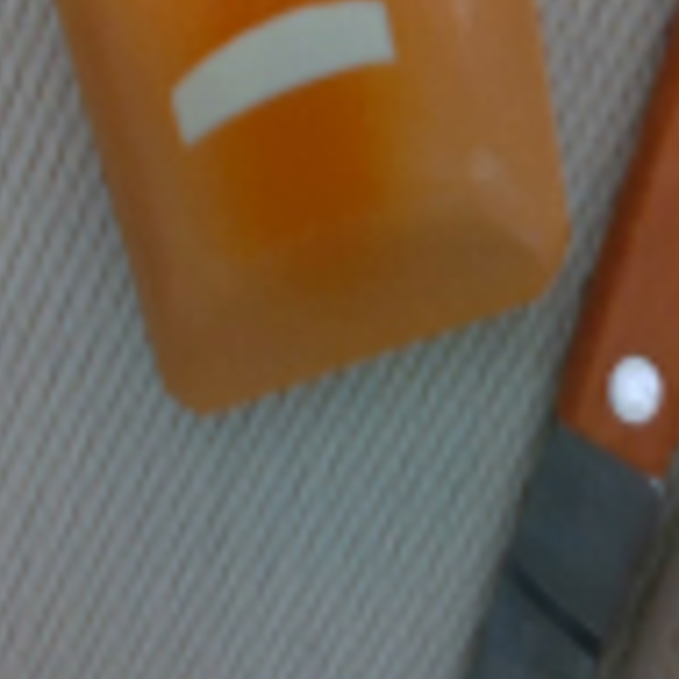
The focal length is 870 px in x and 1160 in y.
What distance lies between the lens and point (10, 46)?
0.101 m

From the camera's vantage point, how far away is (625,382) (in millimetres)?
108

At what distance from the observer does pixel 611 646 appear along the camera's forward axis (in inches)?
4.80

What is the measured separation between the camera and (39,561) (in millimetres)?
116

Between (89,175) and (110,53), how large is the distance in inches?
0.80

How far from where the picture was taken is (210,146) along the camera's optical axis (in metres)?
0.086

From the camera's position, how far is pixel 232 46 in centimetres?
8.4

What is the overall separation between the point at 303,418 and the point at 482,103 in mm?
43

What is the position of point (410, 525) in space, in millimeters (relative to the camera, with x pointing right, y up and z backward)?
(10, -19, -122)

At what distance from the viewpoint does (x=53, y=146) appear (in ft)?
0.342

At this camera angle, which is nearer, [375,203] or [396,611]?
[375,203]

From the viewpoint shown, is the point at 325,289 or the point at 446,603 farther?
the point at 446,603

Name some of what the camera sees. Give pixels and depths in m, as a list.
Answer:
- orange-brown bread loaf (303, 110): 0.084 m
- orange-handled knife (661, 253): 0.104 m

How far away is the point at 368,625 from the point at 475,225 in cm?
5.4

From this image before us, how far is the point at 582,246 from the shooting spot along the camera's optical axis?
0.372 feet

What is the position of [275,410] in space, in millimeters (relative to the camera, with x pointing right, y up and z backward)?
(-9, -7, -115)

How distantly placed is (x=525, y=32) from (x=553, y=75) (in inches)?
0.75
